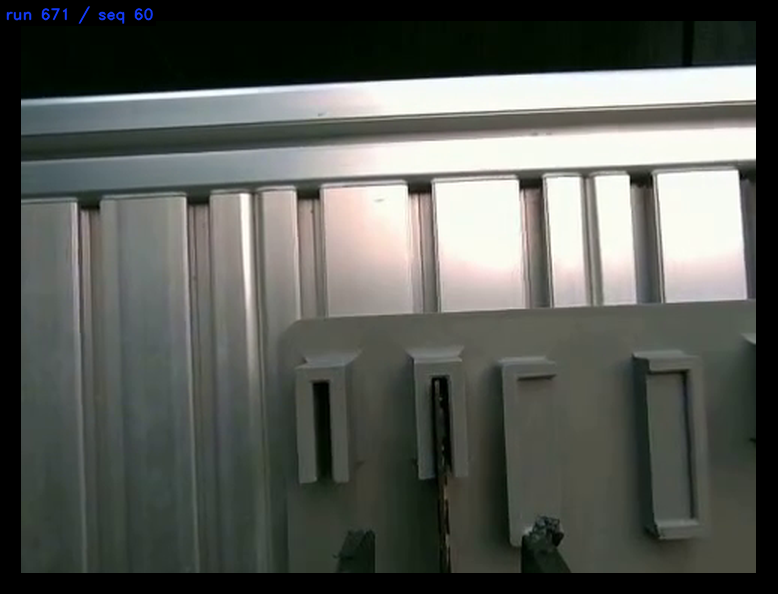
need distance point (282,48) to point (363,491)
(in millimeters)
approximately 937 mm
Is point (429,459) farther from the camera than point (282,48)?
no
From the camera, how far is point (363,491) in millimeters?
approximately 201 mm
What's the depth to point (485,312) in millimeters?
approximately 201 mm
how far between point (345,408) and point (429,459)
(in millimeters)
approximately 30 mm
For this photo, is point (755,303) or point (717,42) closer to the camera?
point (755,303)
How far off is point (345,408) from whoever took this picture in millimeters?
approximately 179 mm
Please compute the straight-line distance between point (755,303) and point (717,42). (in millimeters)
approximately 1006 mm
